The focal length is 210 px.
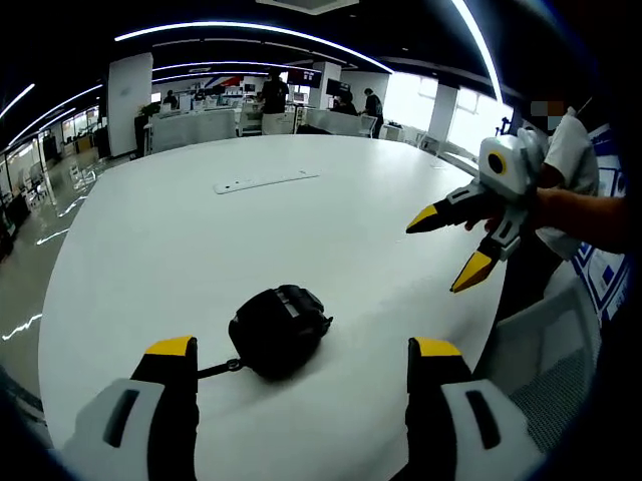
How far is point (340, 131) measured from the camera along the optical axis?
1.791m

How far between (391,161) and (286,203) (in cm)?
73.4

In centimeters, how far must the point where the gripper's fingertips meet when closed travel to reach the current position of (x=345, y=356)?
12.2

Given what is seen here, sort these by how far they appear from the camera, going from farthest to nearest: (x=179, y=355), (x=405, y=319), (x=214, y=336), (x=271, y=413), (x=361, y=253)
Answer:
(x=361, y=253) → (x=405, y=319) → (x=214, y=336) → (x=271, y=413) → (x=179, y=355)

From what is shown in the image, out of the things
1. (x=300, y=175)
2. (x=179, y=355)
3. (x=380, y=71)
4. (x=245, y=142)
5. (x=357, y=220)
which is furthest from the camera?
(x=380, y=71)

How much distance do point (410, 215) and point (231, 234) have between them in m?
0.422

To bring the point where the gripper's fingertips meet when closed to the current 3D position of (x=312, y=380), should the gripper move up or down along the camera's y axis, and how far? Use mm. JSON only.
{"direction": "down", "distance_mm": 83}

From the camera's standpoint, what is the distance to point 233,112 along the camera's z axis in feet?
2.923

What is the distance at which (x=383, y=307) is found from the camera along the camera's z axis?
0.889ft

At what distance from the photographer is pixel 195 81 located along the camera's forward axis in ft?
13.204

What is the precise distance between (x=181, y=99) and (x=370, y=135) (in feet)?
14.410

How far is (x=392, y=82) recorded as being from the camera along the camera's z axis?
4.676m

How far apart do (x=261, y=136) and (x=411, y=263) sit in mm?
987

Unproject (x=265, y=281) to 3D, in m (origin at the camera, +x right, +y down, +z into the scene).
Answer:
(-0.065, 0.052, 0.281)

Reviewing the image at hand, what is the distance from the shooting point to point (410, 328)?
0.246m

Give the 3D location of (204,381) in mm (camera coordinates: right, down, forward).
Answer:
(-111, 142, 162)

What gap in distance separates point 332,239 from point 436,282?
0.203m

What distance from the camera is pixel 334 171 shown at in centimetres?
66.2

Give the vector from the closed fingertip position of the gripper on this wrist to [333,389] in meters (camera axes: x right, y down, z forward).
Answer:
(0.018, 0.092, 0.064)

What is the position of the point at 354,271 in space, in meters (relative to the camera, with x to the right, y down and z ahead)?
(0.064, 0.043, 0.320)

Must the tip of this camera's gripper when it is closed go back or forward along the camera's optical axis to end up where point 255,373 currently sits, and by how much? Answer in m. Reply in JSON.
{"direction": "forward", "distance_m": 0.067}

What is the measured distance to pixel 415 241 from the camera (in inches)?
16.14

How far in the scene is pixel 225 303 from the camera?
0.243 meters

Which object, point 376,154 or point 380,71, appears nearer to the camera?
point 376,154

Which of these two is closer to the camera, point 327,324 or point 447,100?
point 327,324

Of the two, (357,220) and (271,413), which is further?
(357,220)

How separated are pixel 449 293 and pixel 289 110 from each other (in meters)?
3.547
